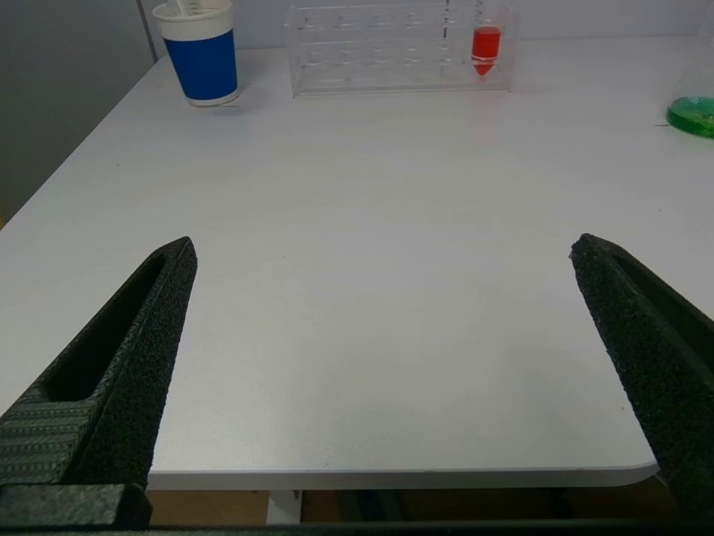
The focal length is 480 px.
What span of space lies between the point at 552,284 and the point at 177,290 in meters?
0.25

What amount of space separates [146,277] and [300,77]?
1.618 ft

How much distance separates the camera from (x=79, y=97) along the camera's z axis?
80.2cm

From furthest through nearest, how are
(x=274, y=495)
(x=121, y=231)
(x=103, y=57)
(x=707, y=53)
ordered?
(x=103, y=57) > (x=707, y=53) > (x=121, y=231) > (x=274, y=495)

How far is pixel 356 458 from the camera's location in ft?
0.72

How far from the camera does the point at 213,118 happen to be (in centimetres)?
50.1

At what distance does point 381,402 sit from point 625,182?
27.5 centimetres

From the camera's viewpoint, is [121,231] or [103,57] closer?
[121,231]

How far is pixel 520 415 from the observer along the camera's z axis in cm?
23.2

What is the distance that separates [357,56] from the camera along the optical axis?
55.4cm

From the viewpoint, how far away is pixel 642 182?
375 mm

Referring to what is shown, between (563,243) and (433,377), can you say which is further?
(563,243)

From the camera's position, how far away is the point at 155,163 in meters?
0.43

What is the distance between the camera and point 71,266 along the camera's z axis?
12.87 inches

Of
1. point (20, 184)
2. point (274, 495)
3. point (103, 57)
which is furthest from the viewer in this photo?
point (20, 184)

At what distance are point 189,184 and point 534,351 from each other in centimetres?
29.7

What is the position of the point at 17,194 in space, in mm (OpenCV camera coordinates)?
(-697, -150, 968)

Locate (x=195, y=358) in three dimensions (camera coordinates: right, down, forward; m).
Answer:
(-0.090, 0.050, 0.265)

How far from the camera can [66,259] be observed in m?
0.33

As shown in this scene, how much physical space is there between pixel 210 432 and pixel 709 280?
30.1 cm

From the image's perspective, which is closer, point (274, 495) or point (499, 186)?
point (274, 495)

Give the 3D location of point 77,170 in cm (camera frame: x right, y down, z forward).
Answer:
(-25.2, -8.8, 42.8)

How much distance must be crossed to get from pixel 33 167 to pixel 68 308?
2.602 ft
